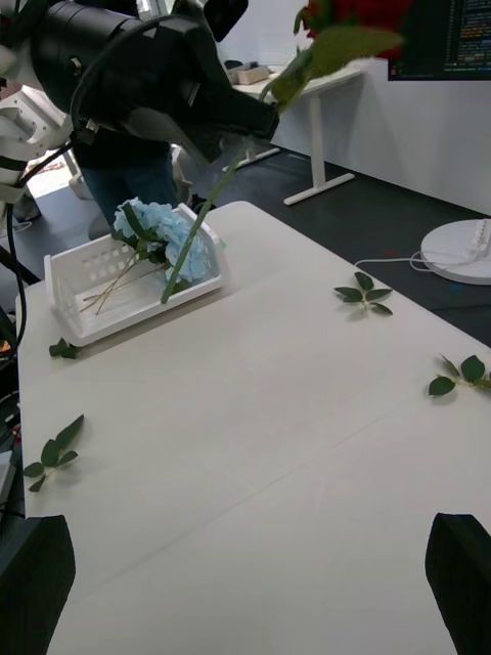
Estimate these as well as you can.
Question: In this picture, how far from the camera is the point at x=274, y=97 in cm? Reply in plain English.
Answer: Approximately 31.0 cm.

Question: What depth does the camera see the blue flowers at x=163, y=229 at in cm? Reply in plain English.
Answer: About 84.7 cm from the camera.

Question: How far does the camera sit from the point at x=127, y=346 in cm? Reply in plain English.
Answer: Its depth is about 82.1 cm.

